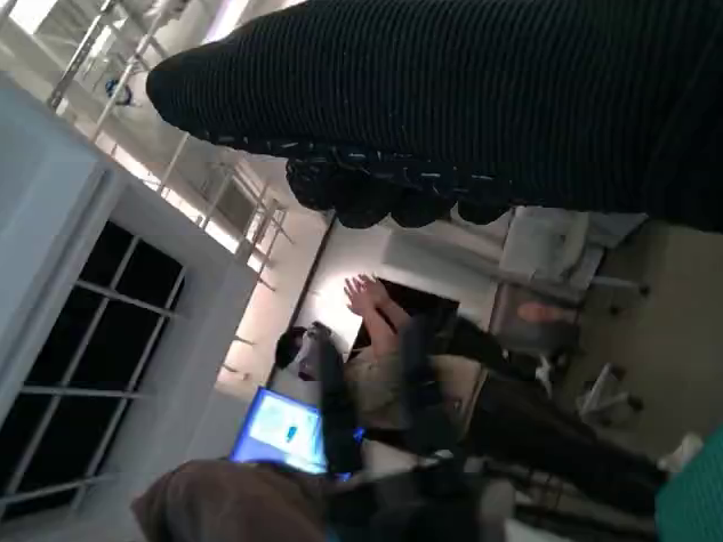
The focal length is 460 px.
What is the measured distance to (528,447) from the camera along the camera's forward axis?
5.074 ft

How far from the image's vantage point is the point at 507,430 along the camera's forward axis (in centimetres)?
155.3

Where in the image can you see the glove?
(478, 100)

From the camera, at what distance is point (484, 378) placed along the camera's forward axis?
1.637 metres

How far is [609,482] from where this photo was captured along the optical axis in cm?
149.9

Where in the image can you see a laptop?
(287, 431)

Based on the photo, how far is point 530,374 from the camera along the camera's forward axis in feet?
8.292
